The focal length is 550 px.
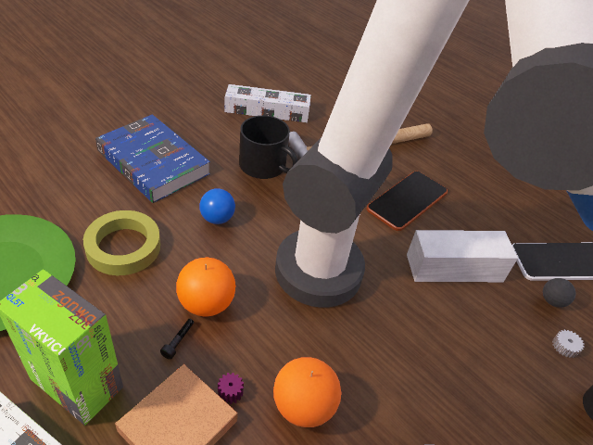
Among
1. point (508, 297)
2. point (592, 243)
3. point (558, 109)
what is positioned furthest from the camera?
point (592, 243)

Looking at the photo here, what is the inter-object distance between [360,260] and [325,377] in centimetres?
22.6

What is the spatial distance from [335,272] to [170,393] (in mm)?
280

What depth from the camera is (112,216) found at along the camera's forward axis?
0.842 metres

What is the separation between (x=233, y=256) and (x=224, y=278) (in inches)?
4.65

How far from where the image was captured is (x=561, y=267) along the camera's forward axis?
89.1cm

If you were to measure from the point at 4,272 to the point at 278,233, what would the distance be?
412 millimetres

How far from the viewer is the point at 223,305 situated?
0.733 meters

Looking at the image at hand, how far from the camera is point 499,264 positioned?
834 mm

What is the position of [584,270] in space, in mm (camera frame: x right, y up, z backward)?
(448, -75, -892)

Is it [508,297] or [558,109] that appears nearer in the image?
[558,109]

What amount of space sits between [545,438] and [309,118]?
696 millimetres

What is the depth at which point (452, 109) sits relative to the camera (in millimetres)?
1194

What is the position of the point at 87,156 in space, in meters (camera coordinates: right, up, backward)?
(-0.375, 0.119, -0.971)

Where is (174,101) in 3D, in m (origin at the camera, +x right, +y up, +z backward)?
(-0.249, 0.247, -1.115)

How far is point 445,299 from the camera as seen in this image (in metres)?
0.830

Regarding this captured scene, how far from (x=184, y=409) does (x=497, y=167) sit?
29.08 inches

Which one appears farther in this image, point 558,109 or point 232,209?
point 232,209

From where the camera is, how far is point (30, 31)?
1254mm

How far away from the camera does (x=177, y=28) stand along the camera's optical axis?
4.369ft

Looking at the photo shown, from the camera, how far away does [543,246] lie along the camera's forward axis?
92.0 cm

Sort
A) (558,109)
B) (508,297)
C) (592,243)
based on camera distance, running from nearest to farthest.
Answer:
(558,109) → (508,297) → (592,243)
